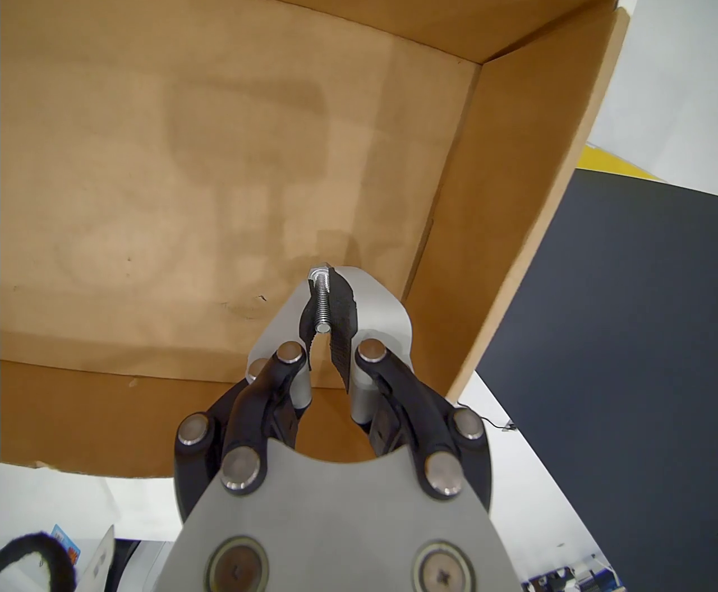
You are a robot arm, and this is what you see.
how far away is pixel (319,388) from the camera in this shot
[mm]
193
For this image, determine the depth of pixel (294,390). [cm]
8.6
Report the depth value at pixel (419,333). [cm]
14.5
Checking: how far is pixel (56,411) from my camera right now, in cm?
14.0
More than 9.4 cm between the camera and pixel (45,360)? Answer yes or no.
Yes.
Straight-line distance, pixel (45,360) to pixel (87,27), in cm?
18.5
